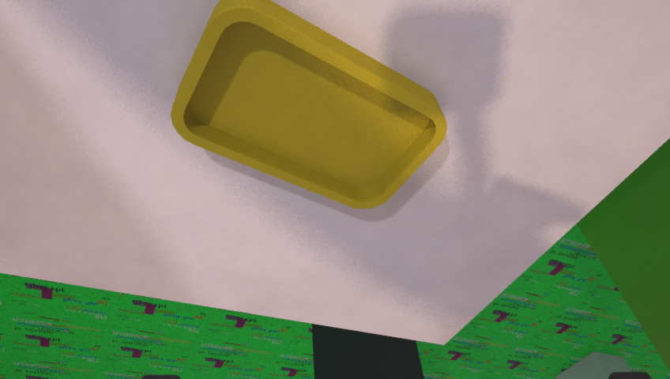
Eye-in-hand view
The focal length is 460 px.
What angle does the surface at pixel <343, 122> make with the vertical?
90 deg.

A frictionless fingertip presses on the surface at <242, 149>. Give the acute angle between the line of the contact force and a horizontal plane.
1 deg.

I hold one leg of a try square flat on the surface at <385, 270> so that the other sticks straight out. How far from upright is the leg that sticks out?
0 deg.

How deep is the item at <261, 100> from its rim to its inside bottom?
12 mm.

